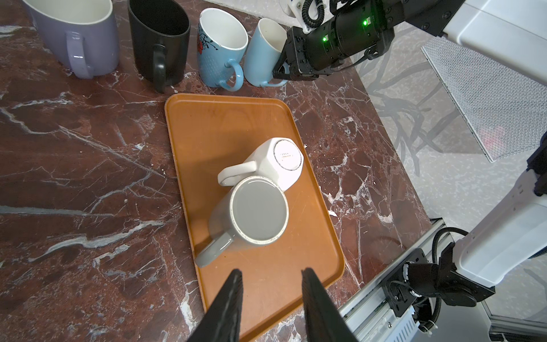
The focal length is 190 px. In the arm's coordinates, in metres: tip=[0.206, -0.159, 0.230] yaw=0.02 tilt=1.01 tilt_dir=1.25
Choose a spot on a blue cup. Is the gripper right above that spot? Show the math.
Blue cup: pixel (225, 25)
Where the gripper would land: (198, 275)
Error right in the image ≈ -0.027 m, ignoring height (the point only appears right of the landing spot because of the viewpoint)
Error up in the image ≈ 0.375 m
Image right, in the arm's axes = (cos(yaw), sin(yaw)) = (cos(0.02), sin(0.02)) = (1.000, 0.020)
Image up, in the arm's axes = (-sin(yaw), cos(yaw)) = (-0.020, 1.000)
Move = error right · image right + error up · image up = -0.027 · (1.000, 0.020) + 0.375 · (-0.020, 1.000) = (-0.035, 0.374) m
Goal = tip + move = (0.206, -0.159) + (-0.035, 0.374) = (0.171, 0.215) m
Distance to move = √((-0.035)² + 0.374²) = 0.376 m
Lined up (within 0.02 m)? 0.376 ≥ 0.02, so no
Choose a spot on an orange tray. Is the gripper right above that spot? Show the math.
Orange tray: pixel (219, 127)
Where the gripper would land: (198, 275)
Error right in the image ≈ 0.003 m
Error up in the image ≈ 0.235 m
Image right, in the arm's axes = (cos(yaw), sin(yaw)) = (cos(0.02), sin(0.02)) = (1.000, 0.020)
Image up, in the arm's axes = (-sin(yaw), cos(yaw)) = (-0.020, 1.000)
Move = error right · image right + error up · image up = 0.003 · (1.000, 0.020) + 0.235 · (-0.020, 1.000) = (-0.002, 0.235) m
Goal = tip + move = (0.206, -0.159) + (-0.002, 0.235) = (0.204, 0.076) m
Distance to move = √((-0.002)² + 0.235²) = 0.235 m
Lined up (within 0.02 m)? 0.235 ≥ 0.02, so no
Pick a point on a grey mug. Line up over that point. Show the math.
Grey mug: pixel (249, 215)
Where the gripper would land: (198, 275)
Error right in the image ≈ 0.029 m
Error up in the image ≈ 0.056 m
Image right, in the arm's axes = (cos(yaw), sin(yaw)) = (cos(0.02), sin(0.02)) = (1.000, 0.020)
Image up, in the arm's axes = (-sin(yaw), cos(yaw)) = (-0.020, 1.000)
Move = error right · image right + error up · image up = 0.029 · (1.000, 0.020) + 0.056 · (-0.020, 1.000) = (0.028, 0.057) m
Goal = tip + move = (0.206, -0.159) + (0.028, 0.057) = (0.234, -0.102) m
Distance to move = √(0.028² + 0.057²) = 0.064 m
Already lined up (within 0.02 m)? 0.064 ≥ 0.02, so no
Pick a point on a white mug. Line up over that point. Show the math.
White mug: pixel (276, 160)
Where the gripper would land: (198, 275)
Error right in the image ≈ 0.065 m
Error up in the image ≈ 0.131 m
Image right, in the arm's axes = (cos(yaw), sin(yaw)) = (cos(0.02), sin(0.02)) = (1.000, 0.020)
Image up, in the arm's axes = (-sin(yaw), cos(yaw)) = (-0.020, 1.000)
Move = error right · image right + error up · image up = 0.065 · (1.000, 0.020) + 0.131 · (-0.020, 1.000) = (0.062, 0.132) m
Goal = tip + move = (0.206, -0.159) + (0.062, 0.132) = (0.268, -0.027) m
Distance to move = √(0.062² + 0.132²) = 0.146 m
Already lined up (within 0.02 m)? 0.146 ≥ 0.02, so no
